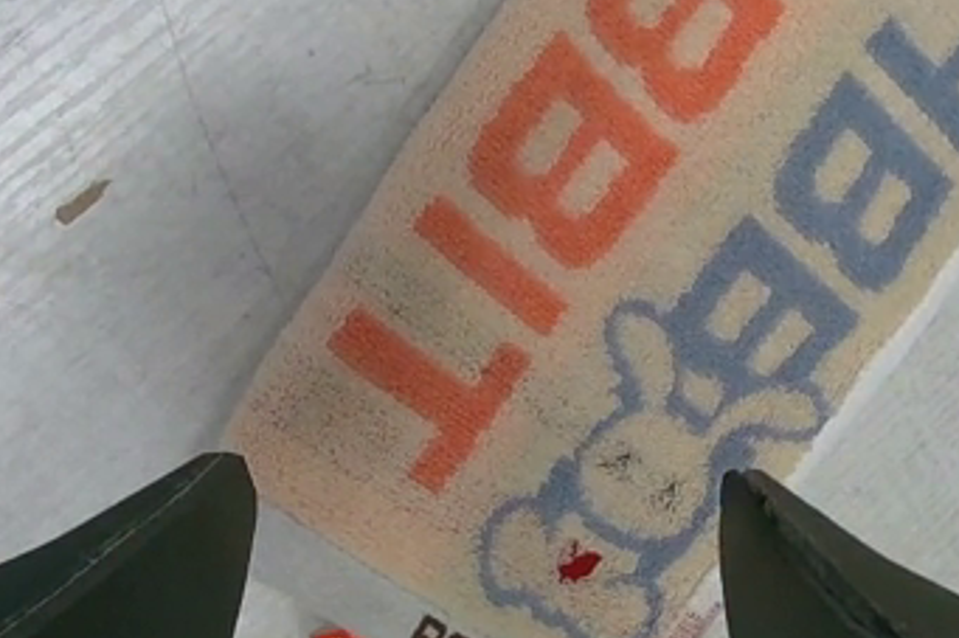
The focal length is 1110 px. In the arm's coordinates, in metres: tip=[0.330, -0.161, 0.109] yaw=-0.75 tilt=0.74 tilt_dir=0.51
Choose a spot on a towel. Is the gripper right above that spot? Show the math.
Towel: pixel (749, 153)
Going straight down, the gripper lands at: (384, 359)
Gap right in the image ≈ 0.084 m
Gap up in the image ≈ 0.044 m
Image right, in the arm's axes = (cos(yaw), sin(yaw)) = (cos(-0.75), sin(-0.75)) = (0.732, -0.682)
Image up, in the arm's axes = (-sin(yaw), cos(yaw)) = (0.682, 0.732)
Move = gap right × image right + gap up × image up = 0.084 × (0.732, -0.682) + 0.044 × (0.682, 0.732) = (0.091, -0.025) m
Goal = tip + move = (0.330, -0.161) + (0.091, -0.025) = (0.421, -0.186) m
Length of the move = √(0.091² + (-0.025)²) = 0.094 m
Lined up (within 0.02 m)? 0.094 ≥ 0.02, so no
